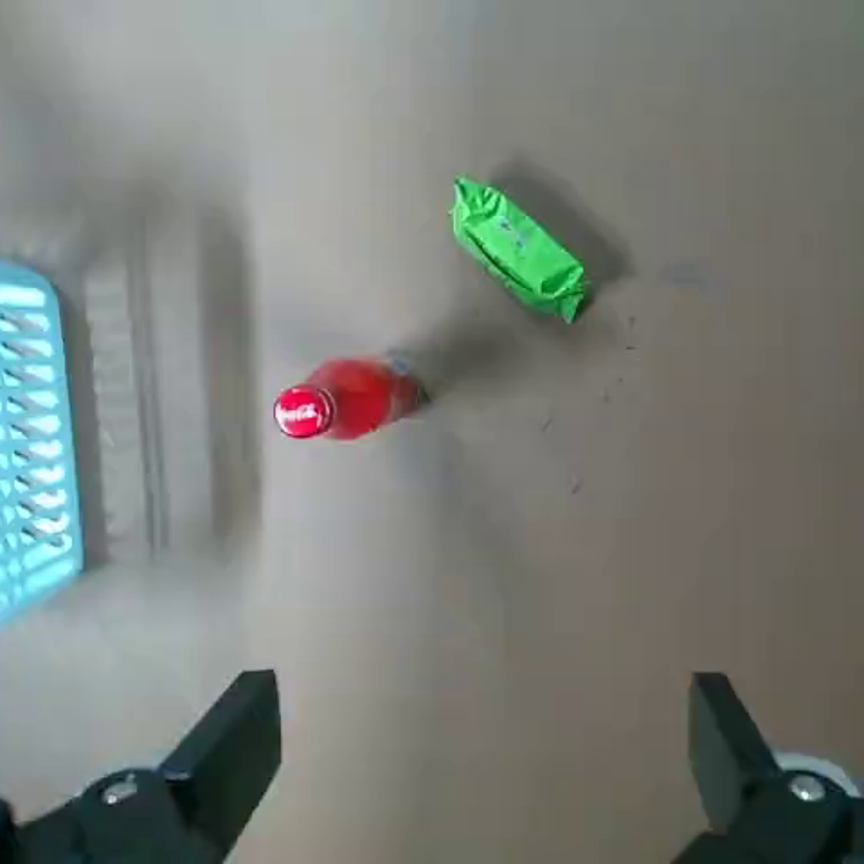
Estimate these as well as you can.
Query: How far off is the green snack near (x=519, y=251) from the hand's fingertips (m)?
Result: It measures 0.369 metres.
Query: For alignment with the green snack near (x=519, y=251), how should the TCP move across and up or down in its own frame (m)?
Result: Move 0.001 metres right and 0.142 metres up.
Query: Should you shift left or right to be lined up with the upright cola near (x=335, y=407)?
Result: Left for the upright cola near (x=335, y=407).
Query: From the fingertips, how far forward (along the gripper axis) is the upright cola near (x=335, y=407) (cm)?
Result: 23.5 centimetres or so.
